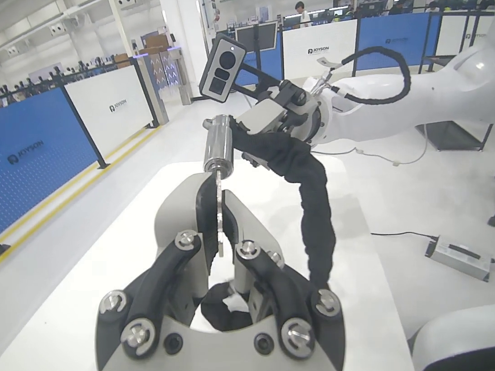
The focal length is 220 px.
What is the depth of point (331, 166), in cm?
58.5
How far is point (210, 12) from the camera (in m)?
3.79
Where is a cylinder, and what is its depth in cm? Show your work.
Position in the image: (219, 138)
Edges: (206, 146), (232, 146)
Size in the image = 232 - 206 = 26 px
Real size ~ 1.7 cm
Distance from the camera = focal length * real size / size in the image = 220 * 1.7 / 26 = 14.4 cm
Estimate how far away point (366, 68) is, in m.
3.31
